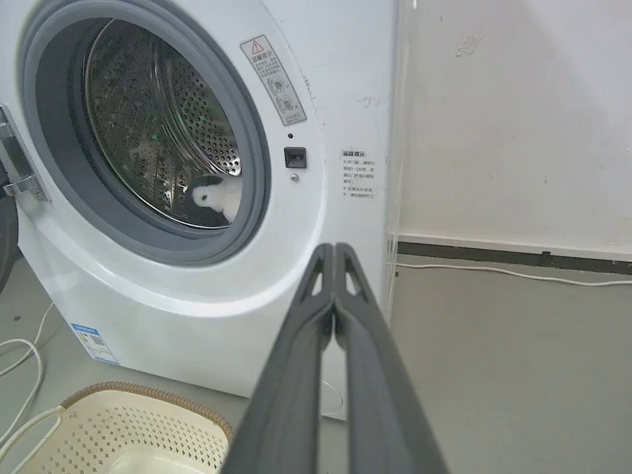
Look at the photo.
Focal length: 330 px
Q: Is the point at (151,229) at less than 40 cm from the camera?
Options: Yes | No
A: No
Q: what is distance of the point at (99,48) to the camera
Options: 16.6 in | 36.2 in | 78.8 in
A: 16.6 in
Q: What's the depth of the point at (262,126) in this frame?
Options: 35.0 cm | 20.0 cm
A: 35.0 cm
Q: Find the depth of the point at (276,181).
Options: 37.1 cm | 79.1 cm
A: 37.1 cm
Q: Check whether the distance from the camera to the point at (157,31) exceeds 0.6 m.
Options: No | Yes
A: No
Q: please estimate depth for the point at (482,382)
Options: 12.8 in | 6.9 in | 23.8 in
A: 23.8 in
